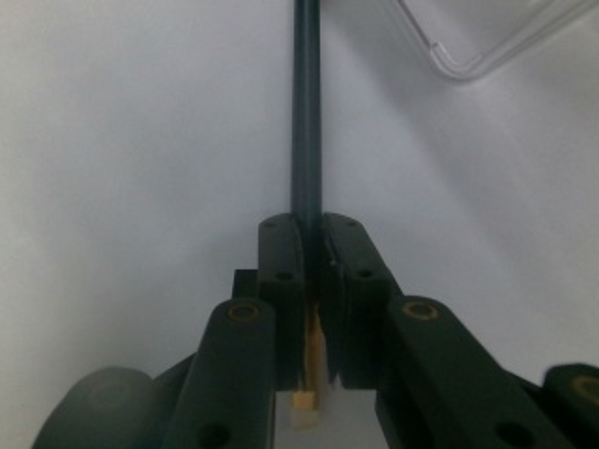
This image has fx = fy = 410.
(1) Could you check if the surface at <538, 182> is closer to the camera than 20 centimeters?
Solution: yes
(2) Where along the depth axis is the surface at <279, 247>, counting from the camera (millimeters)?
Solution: 81 millimeters
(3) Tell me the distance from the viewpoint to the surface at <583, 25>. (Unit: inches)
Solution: 4 inches
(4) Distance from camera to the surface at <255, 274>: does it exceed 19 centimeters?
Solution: no
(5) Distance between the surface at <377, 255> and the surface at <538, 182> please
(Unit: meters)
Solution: 0.06 meters
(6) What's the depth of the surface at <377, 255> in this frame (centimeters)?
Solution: 8 centimeters
